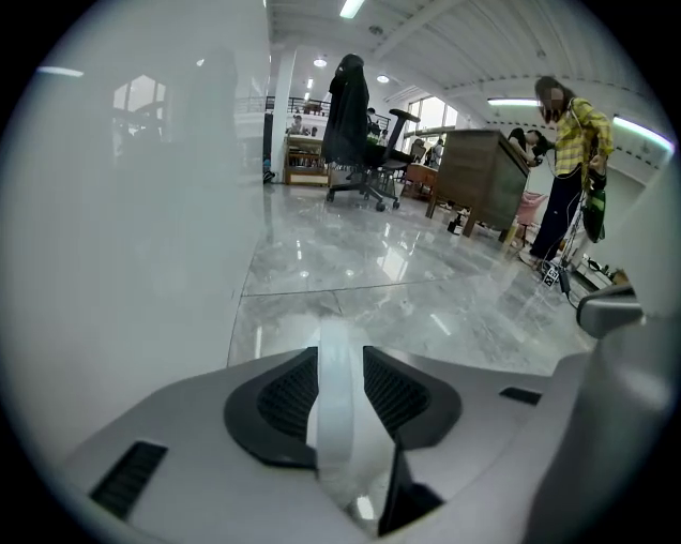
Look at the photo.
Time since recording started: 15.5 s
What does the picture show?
A fisheye view past a gripper's jaws shows a bright office with a shiny marble-look floor, a desk, an office chair and a person standing on the right.
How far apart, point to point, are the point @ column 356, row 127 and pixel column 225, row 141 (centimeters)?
95.7
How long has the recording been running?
It has been running for 15.5 s.
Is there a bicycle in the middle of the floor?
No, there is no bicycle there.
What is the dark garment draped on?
An office chair
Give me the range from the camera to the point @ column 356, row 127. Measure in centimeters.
77.3
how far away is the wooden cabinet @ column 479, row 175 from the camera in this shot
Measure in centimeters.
76.5
